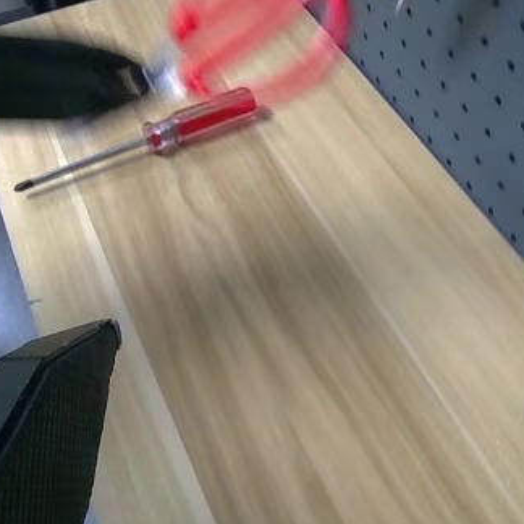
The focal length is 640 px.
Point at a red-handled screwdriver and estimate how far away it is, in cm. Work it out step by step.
Location: (230, 109)
Opposite edges: (19, 192), (254, 100)
Size in pixels = sqrt((254 - 19)**2 + (192 - 100)**2) = 252 px
Real size ~ 18.3 cm
Distance from the camera = focal length * real size / size in pixels = 640 * 18.3 / 252 = 46.5 cm
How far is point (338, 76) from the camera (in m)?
0.508
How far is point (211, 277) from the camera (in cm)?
40.4
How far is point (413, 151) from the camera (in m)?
0.460
